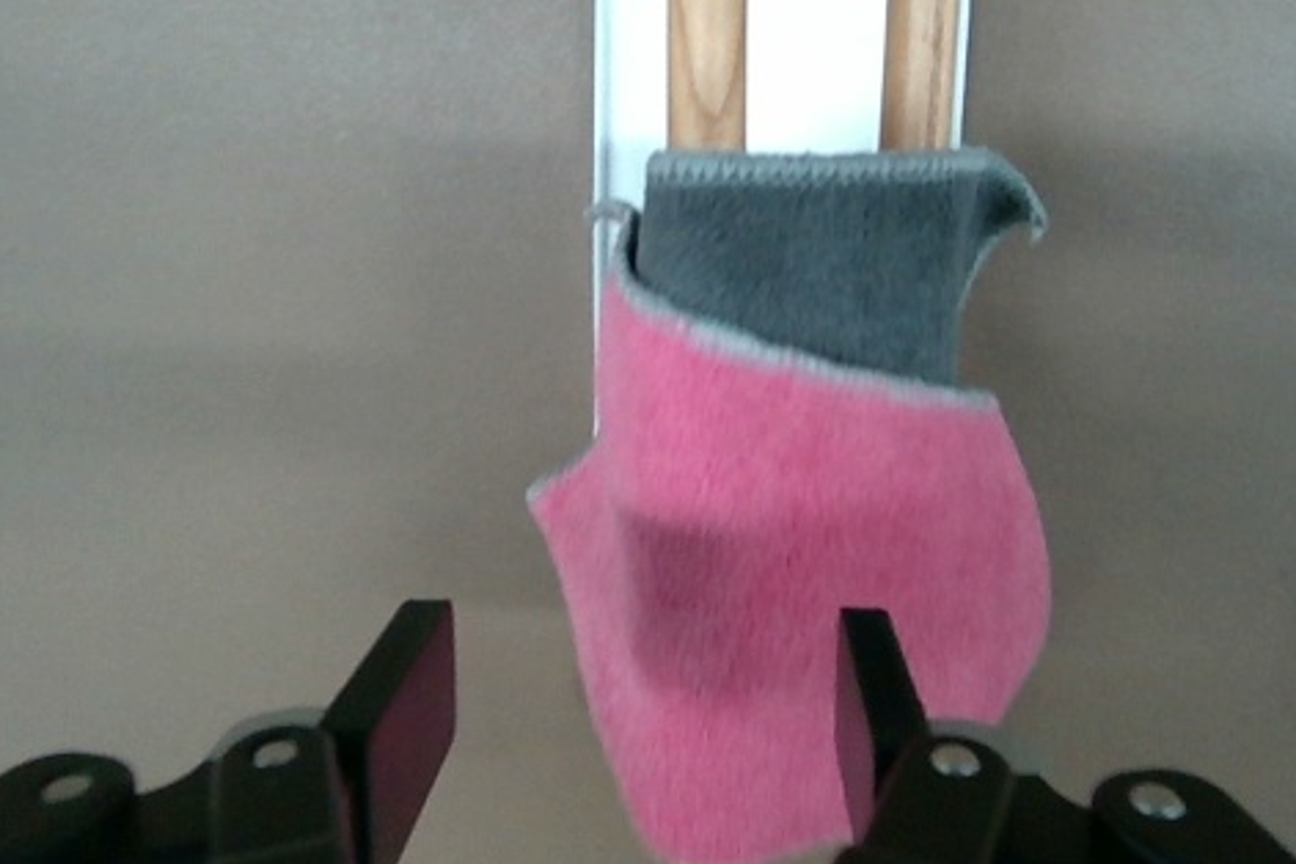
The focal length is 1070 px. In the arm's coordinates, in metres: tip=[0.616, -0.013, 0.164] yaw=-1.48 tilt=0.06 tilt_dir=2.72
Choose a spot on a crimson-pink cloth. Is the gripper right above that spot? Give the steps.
Crimson-pink cloth: pixel (760, 488)
Spot straight below the gripper: (660, 601)
Gap right in the image: about 0.019 m
Gap up in the image: about 0.021 m
Image right, in the arm's axes = (cos(yaw), sin(yaw)) = (cos(-1.48), sin(-1.48)) = (0.091, -0.996)
Image up, in the arm's axes = (-sin(yaw), cos(yaw)) = (0.996, 0.091)
Move = gap right * image right + gap up * image up = 0.019 * (0.091, -0.996) + 0.021 * (0.996, 0.091) = (0.023, -0.017) m
Goal = tip + move = (0.616, -0.013) + (0.023, -0.017) = (0.639, -0.030) m
Distance to move = sqrt(0.023^2 + (-0.017)^2) = 0.029 m
Lined up (within 0.02 m)? 0.029 >= 0.02, so no
